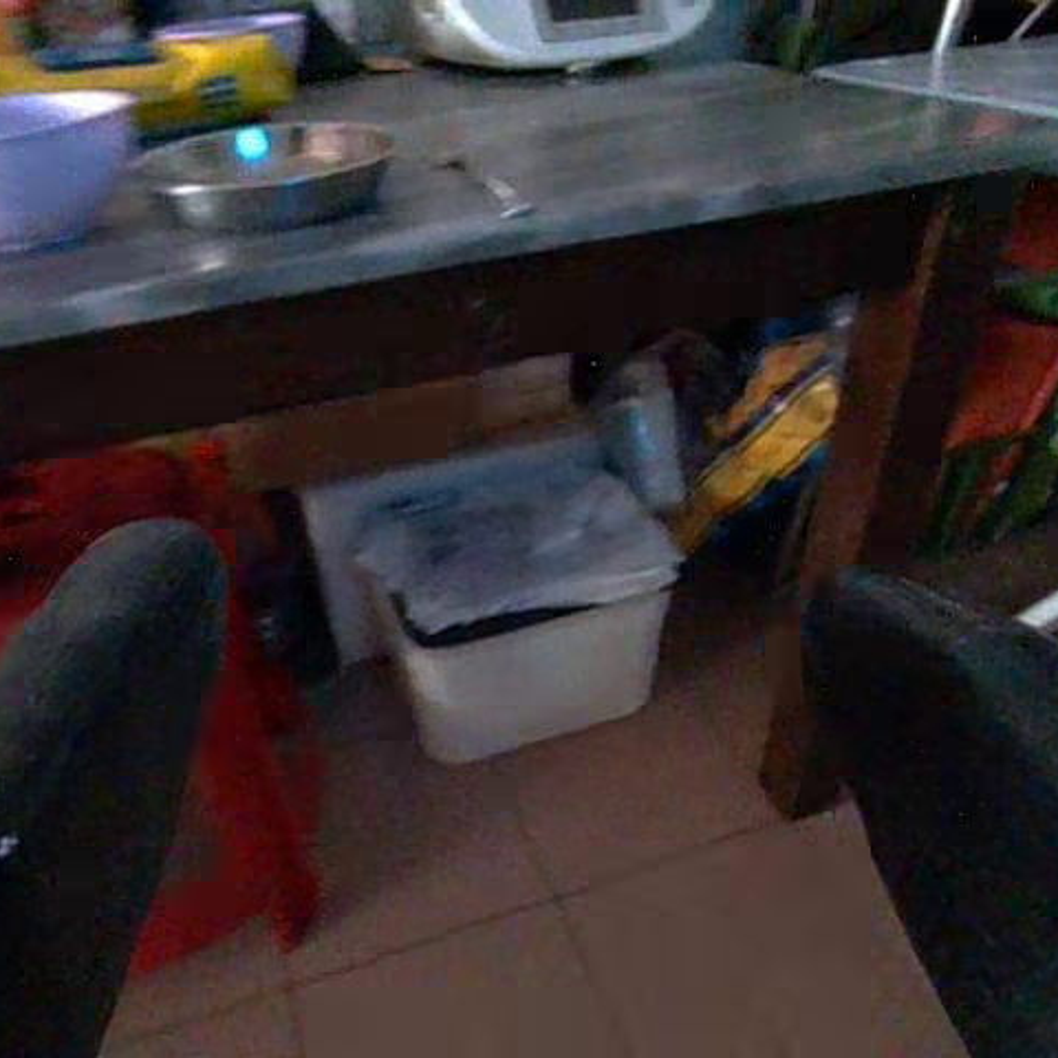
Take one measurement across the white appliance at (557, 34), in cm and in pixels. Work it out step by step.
Physical span ≈ 26.5 cm
Edge pixels: (417, 34), (688, 34)
Span in the image = 688 − 417 = 271 px
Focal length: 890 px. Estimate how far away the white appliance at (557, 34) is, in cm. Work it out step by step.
Distance = focal length × physical span / span in the image = 890 × 26.5 / 271 = 87.0 cm
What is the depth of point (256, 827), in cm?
83.2
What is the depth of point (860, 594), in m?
0.092
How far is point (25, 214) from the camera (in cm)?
46.9
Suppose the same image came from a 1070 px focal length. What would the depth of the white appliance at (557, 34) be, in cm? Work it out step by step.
Distance = focal length × physical span / span in the image = 1070 × 26.5 / 271 = 104.6 cm
